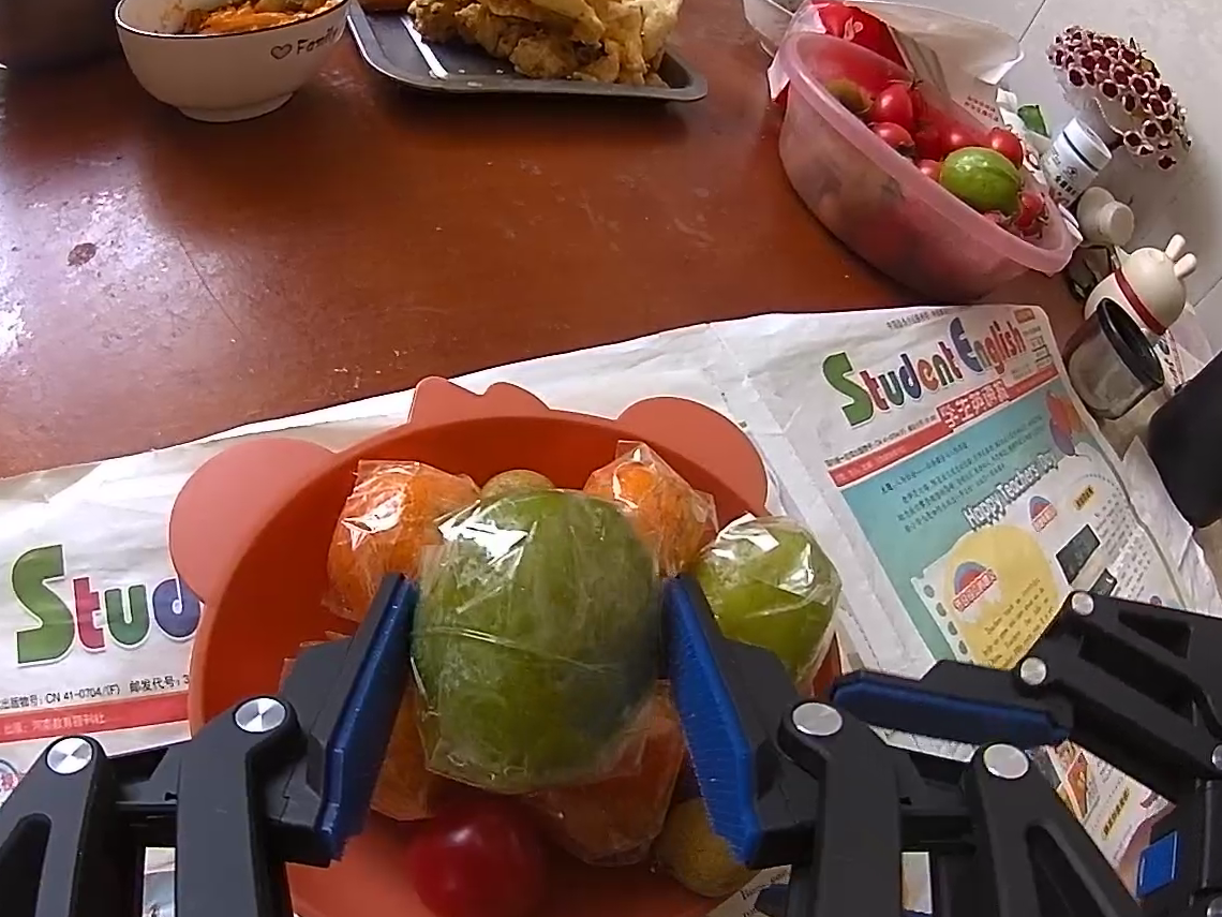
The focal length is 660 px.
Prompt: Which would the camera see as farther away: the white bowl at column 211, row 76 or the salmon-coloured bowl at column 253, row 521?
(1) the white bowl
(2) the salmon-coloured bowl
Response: (1) the white bowl

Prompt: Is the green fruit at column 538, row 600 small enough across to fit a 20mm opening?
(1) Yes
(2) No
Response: (2) No

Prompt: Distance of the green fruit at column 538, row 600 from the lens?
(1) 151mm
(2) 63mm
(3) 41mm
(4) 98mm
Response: (4) 98mm

